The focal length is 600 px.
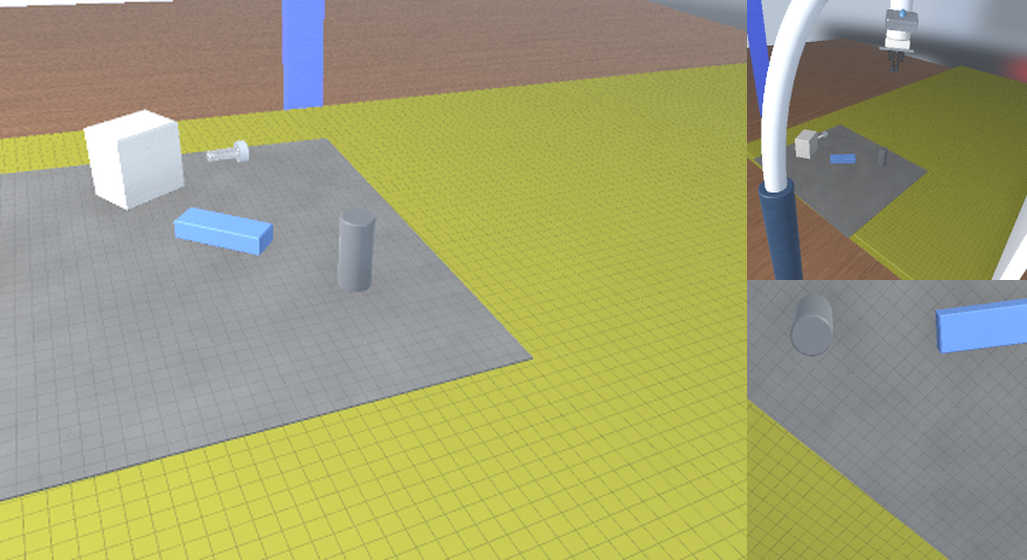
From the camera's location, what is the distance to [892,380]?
1.543 ft

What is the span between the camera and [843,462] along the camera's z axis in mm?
495

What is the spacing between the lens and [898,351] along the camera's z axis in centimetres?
46.1

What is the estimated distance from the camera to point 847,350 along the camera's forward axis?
457 mm

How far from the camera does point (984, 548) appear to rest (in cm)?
54.2

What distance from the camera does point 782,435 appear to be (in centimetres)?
48.2

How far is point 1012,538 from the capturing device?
1.772 ft

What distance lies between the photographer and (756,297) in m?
0.434
